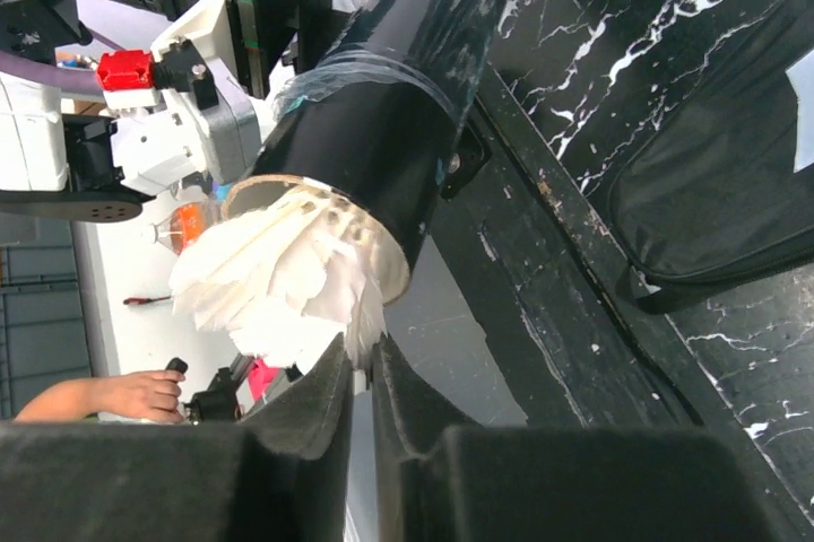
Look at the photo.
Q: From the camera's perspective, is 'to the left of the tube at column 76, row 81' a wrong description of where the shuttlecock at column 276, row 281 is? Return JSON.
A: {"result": "yes"}
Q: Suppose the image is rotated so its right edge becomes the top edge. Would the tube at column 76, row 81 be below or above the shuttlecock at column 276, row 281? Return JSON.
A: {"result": "below"}
